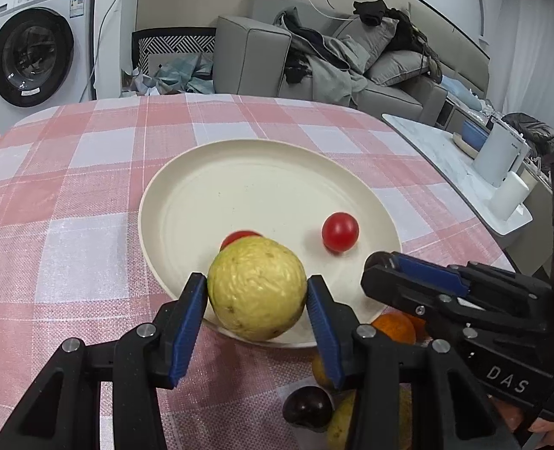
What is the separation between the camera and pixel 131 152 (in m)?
0.236

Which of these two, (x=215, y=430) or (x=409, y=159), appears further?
(x=409, y=159)

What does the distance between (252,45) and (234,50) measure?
0.561ft

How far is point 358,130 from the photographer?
407 mm

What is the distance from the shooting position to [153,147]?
24.9cm

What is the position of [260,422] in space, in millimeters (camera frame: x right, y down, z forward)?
(-6, 106, 110)

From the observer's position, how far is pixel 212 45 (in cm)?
132.7

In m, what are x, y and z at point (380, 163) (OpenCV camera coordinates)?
(0.145, -0.083, 0.339)

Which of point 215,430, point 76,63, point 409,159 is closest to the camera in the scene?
point 215,430

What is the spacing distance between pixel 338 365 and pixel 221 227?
14.2 centimetres

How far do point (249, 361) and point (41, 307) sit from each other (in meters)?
0.139

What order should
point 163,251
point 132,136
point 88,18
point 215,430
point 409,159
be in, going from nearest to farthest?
1. point 215,430
2. point 163,251
3. point 132,136
4. point 409,159
5. point 88,18

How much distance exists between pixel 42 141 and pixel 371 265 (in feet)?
1.223

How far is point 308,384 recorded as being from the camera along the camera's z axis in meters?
0.131

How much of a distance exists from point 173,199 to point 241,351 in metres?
0.122

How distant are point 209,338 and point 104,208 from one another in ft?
0.440

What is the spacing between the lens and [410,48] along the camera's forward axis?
1.153 m

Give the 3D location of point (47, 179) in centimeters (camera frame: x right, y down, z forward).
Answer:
(-22.5, -4.3, 18.0)

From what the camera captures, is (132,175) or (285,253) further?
(132,175)

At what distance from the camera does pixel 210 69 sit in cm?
139.7

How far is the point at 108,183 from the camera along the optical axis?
199mm

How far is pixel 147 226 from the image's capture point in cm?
15.5

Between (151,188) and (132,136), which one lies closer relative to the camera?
(151,188)
